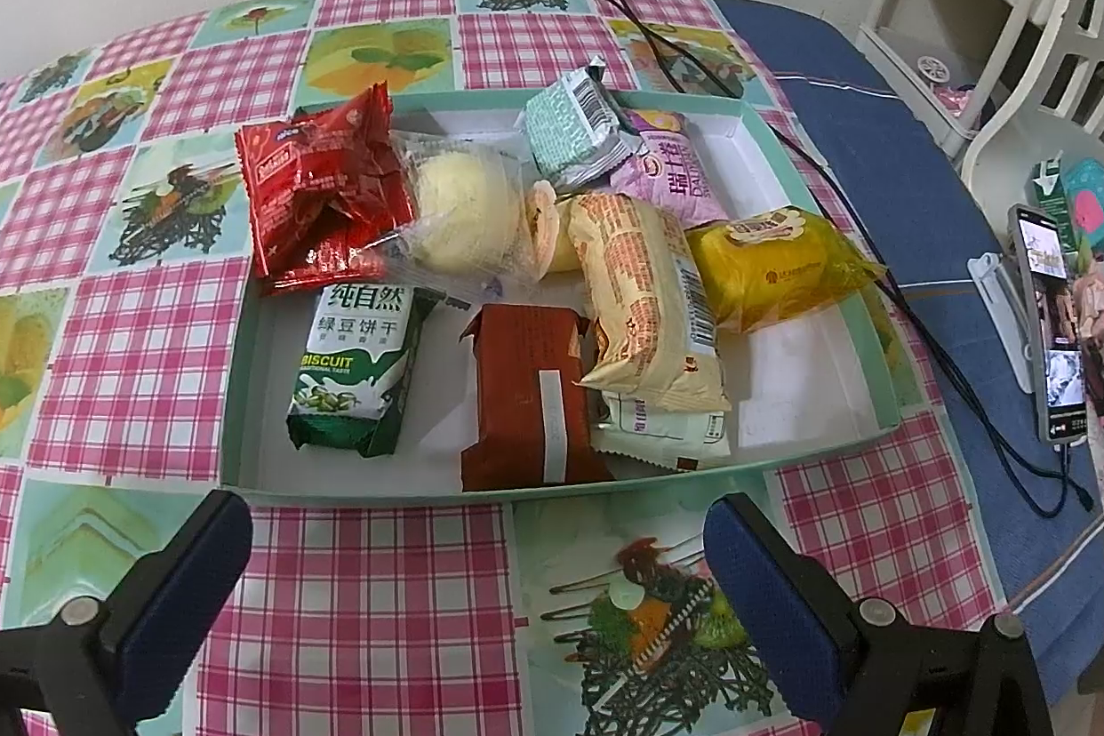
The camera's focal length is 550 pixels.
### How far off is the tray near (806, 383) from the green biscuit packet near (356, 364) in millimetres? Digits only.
207

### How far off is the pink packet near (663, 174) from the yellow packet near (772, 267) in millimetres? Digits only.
71

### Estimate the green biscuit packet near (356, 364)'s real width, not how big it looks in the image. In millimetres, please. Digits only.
44

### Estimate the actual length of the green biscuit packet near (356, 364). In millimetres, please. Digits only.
71

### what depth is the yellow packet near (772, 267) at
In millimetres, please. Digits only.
211

